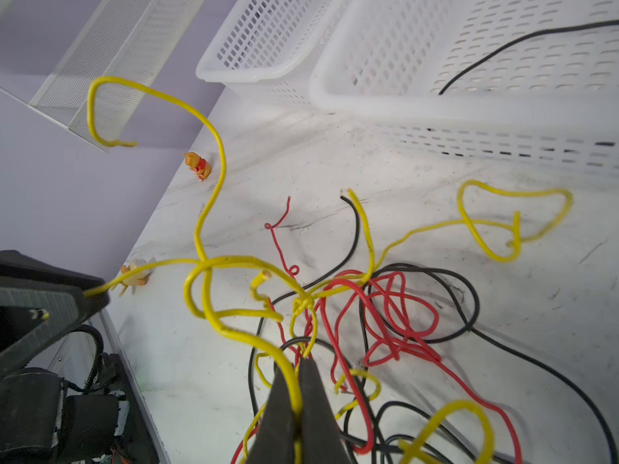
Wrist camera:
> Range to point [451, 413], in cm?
17.5 centimetres or so.
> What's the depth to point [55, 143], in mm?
Around 429 millimetres.
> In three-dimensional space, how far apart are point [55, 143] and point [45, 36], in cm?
Around 15.4 centimetres.
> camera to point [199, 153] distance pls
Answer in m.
Roughly 0.520 metres from the viewpoint.
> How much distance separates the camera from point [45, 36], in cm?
Approximately 37.9 centimetres.
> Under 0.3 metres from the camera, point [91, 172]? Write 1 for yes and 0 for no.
0
